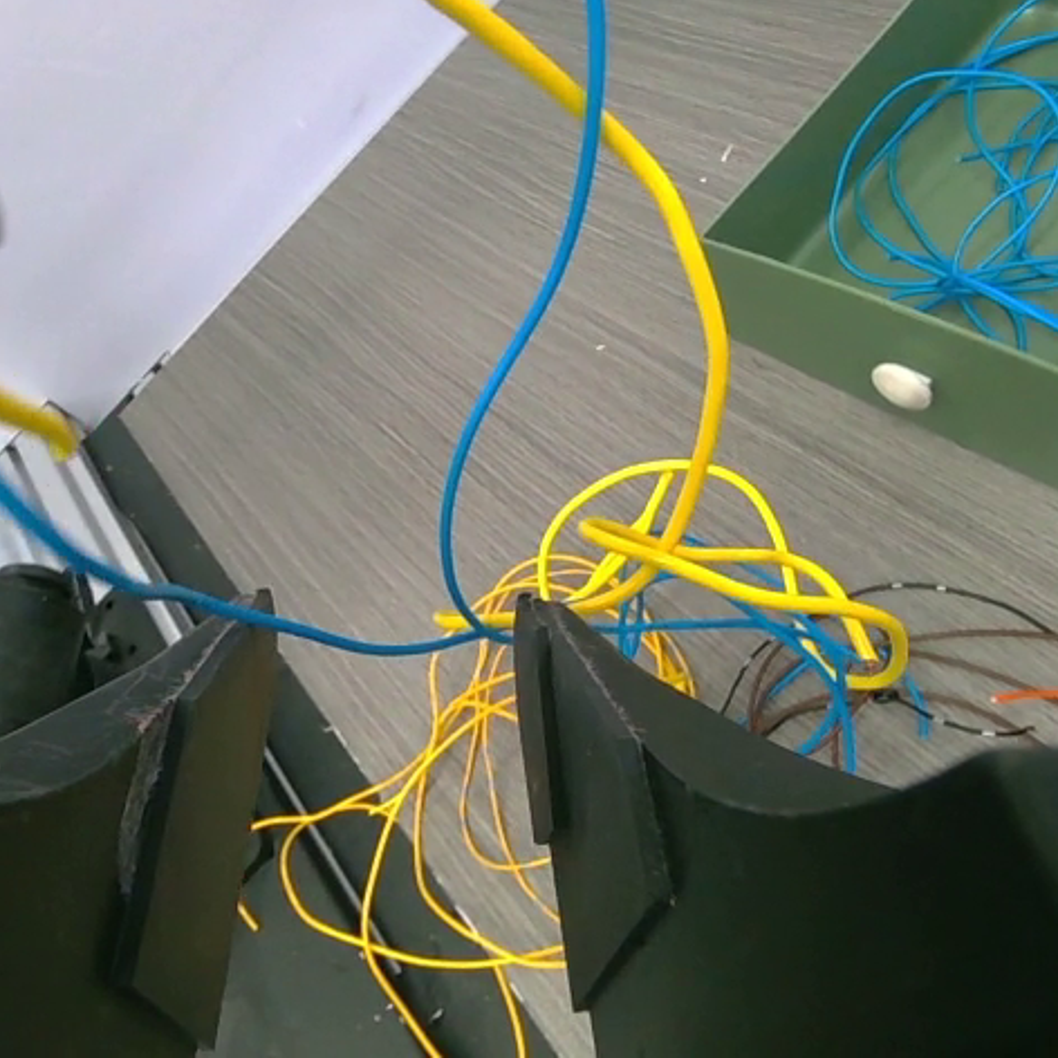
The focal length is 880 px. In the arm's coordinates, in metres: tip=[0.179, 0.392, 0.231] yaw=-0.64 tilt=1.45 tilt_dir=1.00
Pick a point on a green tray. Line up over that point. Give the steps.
Green tray: pixel (1014, 406)
Where the gripper would land: (706, 850)
Gap right in the image ≈ 0.127 m
Gap up in the image ≈ 0.114 m
Image right, in the arm's axes = (cos(yaw), sin(yaw)) = (cos(-0.64), sin(-0.64)) = (0.802, -0.597)
Image up, in the arm's axes = (-sin(yaw), cos(yaw)) = (0.597, 0.802)
Move = gap right · image right + gap up · image up = 0.127 · (0.802, -0.597) + 0.114 · (0.597, 0.802) = (0.170, 0.016) m
New position = tip + move = (0.179, 0.392) + (0.170, 0.016) = (0.349, 0.408) m
Length of the move = √(0.170² + 0.016²) = 0.171 m
Lined up before moving (within 0.02 m)? 0.171 ≥ 0.02, so no
